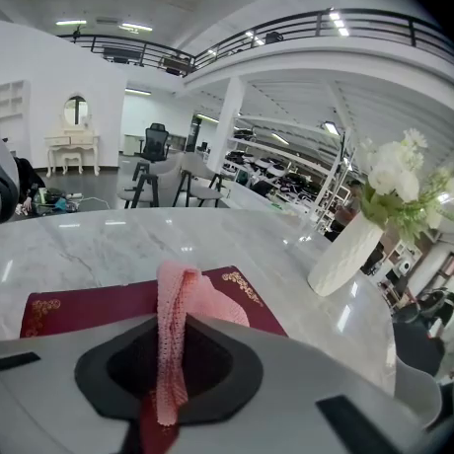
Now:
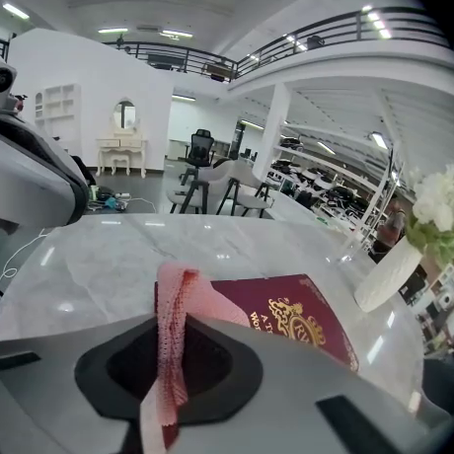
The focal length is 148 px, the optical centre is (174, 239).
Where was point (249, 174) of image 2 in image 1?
[201, 165]
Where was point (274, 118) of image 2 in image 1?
[228, 111]
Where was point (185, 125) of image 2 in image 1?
[140, 120]
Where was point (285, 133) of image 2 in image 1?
[239, 125]
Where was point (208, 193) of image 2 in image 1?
[158, 187]
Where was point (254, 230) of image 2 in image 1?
[187, 220]
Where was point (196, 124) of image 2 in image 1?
[151, 118]
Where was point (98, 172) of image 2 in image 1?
[48, 173]
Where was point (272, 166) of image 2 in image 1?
[227, 157]
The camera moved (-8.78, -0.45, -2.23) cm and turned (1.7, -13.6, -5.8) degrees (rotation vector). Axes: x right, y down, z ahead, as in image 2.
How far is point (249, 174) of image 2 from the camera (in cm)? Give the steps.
Match in image 1: (201, 165)
Lens distortion: too large to triangulate
Depth ≈ 150.5 cm
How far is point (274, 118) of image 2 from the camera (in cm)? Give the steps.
Match in image 1: (228, 111)
Lens distortion: too large to triangulate
Depth ≈ 192.8 cm
